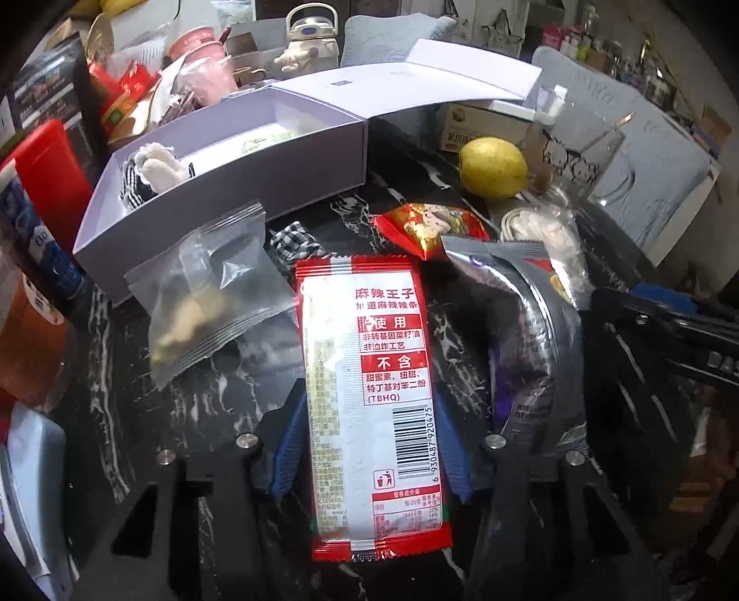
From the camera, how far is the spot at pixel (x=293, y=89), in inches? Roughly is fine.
around 9 in
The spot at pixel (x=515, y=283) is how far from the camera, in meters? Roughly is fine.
around 0.10 m
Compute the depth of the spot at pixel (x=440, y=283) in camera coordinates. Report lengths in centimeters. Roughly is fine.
around 16 cm
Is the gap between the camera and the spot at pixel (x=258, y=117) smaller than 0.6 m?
yes
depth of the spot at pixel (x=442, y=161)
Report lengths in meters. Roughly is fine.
around 0.25 m
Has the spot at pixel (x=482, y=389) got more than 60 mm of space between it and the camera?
yes
